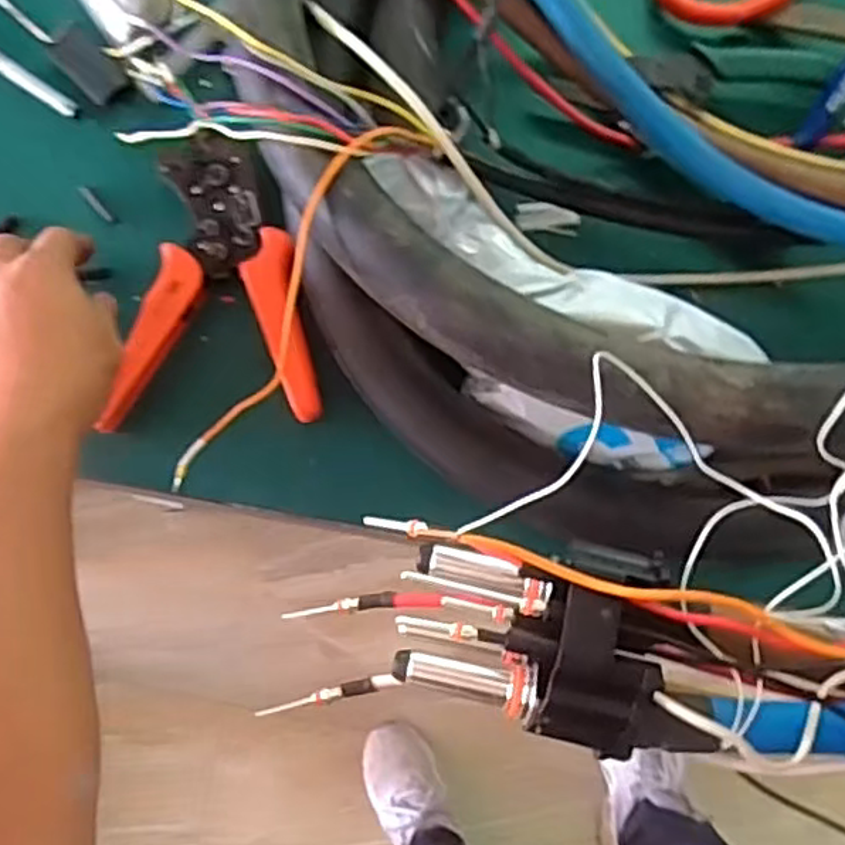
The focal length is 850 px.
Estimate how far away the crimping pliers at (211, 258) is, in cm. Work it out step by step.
Edges: (252, 146), (99, 430)
Real size across the line of sight ≈ 18.0 cm
Apparent size = √((252 − 99)² + (430 − 146)²) = 323 px
Depth = focal length × real size ÷ apparent size = 850 × 18.0 ÷ 323 = 47.4 cm
